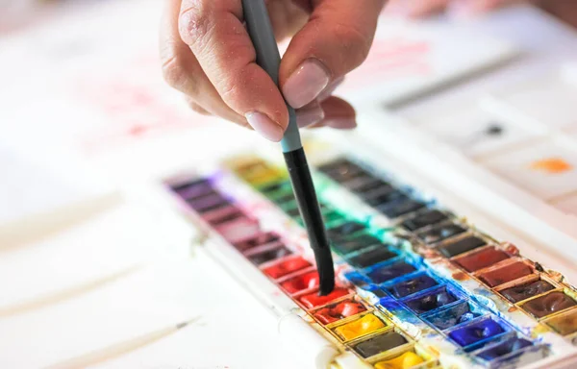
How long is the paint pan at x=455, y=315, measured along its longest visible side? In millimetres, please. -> 17 mm.
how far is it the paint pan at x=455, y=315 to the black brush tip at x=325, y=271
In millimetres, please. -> 43 mm.
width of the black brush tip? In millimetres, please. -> 5 mm.
